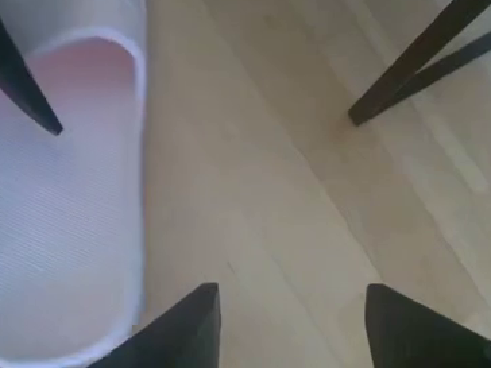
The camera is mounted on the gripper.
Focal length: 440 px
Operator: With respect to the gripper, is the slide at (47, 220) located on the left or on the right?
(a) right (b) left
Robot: b
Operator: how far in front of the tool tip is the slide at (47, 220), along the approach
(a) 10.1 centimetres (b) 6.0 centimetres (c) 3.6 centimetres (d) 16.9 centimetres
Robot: a
